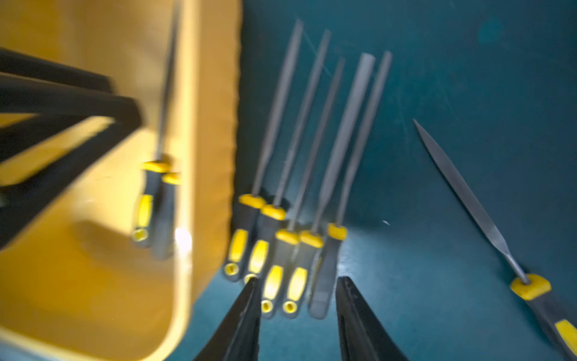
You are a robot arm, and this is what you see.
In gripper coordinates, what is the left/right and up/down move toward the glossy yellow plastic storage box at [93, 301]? 12.9 centimeters left, then 3.8 centimeters down
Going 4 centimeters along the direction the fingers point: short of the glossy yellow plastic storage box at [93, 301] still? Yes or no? no
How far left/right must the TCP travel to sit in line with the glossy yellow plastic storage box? 12.9 centimeters left
